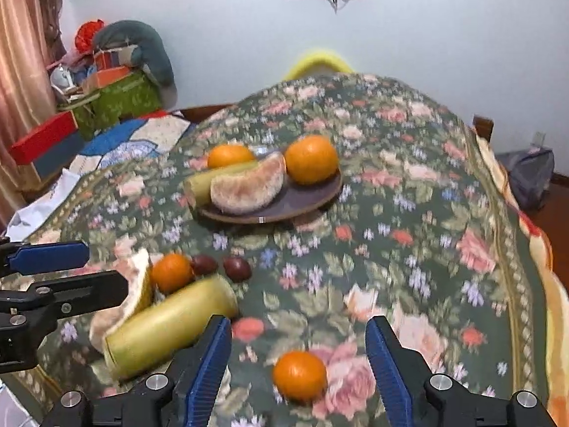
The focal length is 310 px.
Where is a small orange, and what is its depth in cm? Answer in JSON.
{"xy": [298, 373], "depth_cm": 17.6}
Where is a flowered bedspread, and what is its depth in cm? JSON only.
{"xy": [424, 239], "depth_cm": 30.7}
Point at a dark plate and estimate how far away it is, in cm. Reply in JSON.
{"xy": [295, 199], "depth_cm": 35.6}
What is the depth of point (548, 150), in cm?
109.1
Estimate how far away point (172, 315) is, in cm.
20.5
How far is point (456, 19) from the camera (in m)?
0.979
